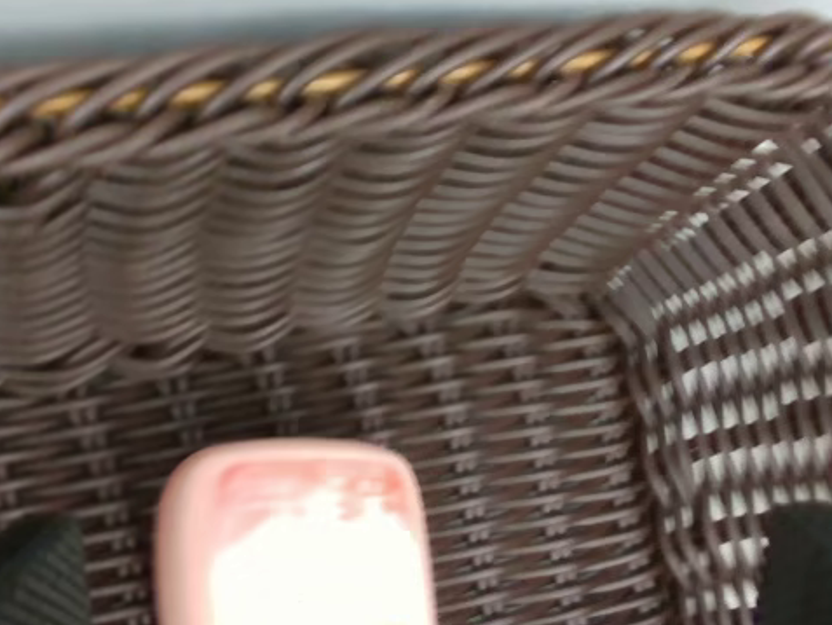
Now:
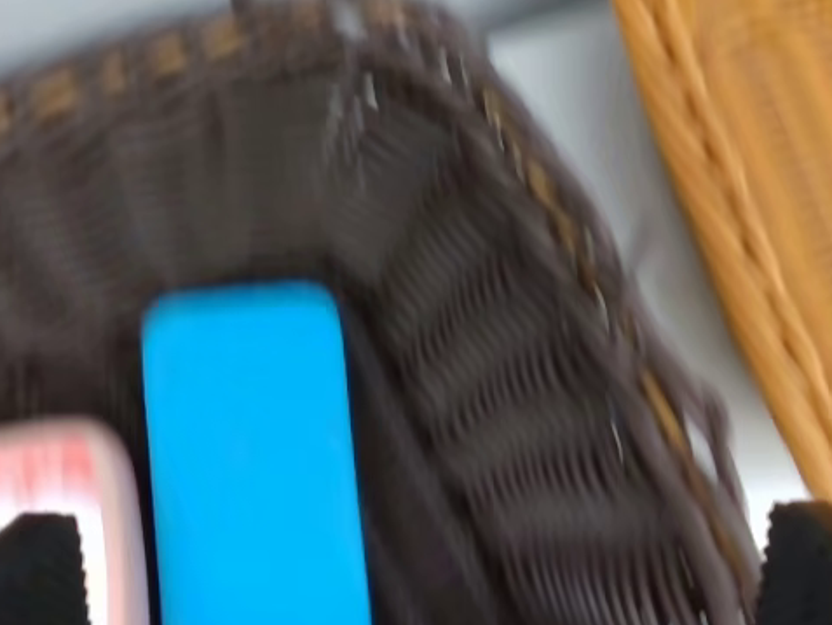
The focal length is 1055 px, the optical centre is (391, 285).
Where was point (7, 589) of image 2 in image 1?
on the gripper
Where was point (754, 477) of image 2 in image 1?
out of view
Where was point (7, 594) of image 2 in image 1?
on the gripper
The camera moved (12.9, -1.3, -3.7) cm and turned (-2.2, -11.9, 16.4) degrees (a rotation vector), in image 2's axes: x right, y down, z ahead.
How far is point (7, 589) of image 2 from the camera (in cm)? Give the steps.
Same point in image 1: it moves with the camera, so can't triangulate
Depth by eye ≈ 10.1 cm
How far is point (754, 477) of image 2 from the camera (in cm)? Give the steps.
Same point in image 1: out of view, so can't triangulate
Depth by eye ≈ 27.5 cm
